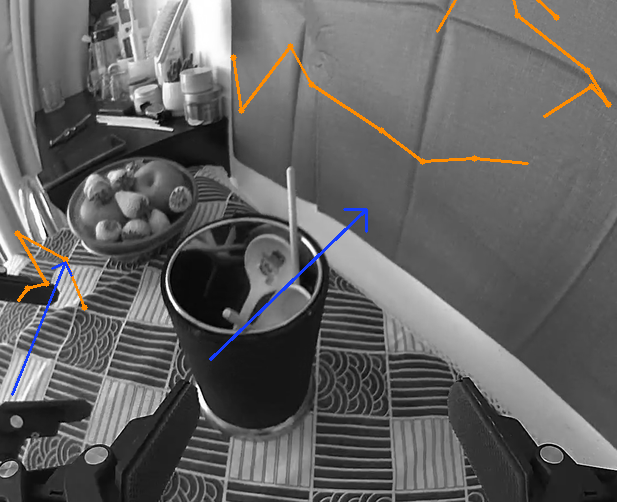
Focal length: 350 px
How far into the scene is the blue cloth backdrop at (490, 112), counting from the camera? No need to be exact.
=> 262 mm
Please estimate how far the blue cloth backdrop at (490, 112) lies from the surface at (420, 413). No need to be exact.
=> 291 mm
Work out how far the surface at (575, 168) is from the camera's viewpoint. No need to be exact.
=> 220 mm
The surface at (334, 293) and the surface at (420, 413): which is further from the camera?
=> The surface at (334, 293)
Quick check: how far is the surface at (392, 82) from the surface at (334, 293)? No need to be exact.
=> 247 mm
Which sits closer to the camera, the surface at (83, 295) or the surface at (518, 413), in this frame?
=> The surface at (518, 413)
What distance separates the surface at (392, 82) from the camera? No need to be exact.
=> 326 mm
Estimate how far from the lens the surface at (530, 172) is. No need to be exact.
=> 256 mm
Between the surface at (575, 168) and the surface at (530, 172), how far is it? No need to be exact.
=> 44 mm
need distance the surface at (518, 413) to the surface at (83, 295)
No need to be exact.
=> 541 mm
